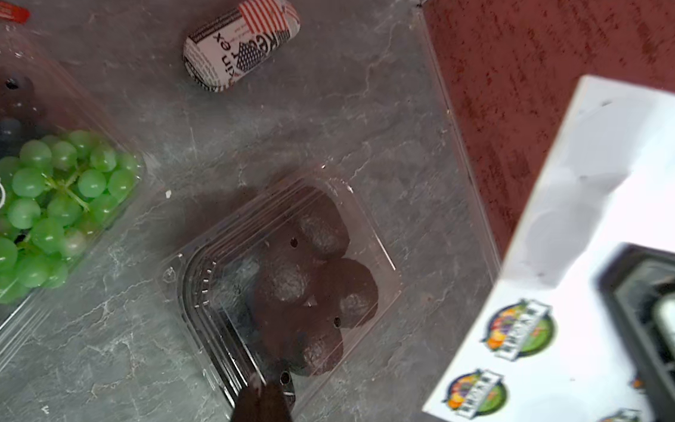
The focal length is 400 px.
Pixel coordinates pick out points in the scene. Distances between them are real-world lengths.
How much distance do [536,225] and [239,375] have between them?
8.86 inches

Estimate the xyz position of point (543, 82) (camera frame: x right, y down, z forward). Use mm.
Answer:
(294, -180, 648)

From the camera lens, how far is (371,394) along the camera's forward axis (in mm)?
462

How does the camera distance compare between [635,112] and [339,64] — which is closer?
[635,112]

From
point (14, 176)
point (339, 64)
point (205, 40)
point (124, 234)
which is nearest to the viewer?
point (14, 176)

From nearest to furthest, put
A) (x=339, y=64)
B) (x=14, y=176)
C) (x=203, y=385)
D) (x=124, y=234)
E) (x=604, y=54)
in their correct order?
(x=14, y=176) < (x=124, y=234) < (x=203, y=385) < (x=339, y=64) < (x=604, y=54)

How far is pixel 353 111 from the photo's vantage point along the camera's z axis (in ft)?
1.750

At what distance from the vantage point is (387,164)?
55.3 cm

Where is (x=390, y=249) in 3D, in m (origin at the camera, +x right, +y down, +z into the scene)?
(0.060, 0.042, 0.525)

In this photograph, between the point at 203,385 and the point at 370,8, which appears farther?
the point at 370,8

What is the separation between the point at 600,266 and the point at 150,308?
0.311 m

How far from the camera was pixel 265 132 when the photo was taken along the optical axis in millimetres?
438

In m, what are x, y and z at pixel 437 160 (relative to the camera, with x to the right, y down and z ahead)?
(0.139, -0.072, 0.622)

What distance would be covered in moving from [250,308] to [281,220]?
79 mm

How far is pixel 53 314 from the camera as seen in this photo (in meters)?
0.281

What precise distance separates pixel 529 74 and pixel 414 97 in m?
0.181

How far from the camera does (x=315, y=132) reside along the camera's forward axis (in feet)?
1.591

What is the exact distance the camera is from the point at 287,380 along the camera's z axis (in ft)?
1.002

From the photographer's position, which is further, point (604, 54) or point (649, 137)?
point (604, 54)

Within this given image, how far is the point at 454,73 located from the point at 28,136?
0.675 m

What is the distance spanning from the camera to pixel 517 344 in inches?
5.57

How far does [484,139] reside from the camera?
726mm

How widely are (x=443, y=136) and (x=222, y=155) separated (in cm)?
37.0
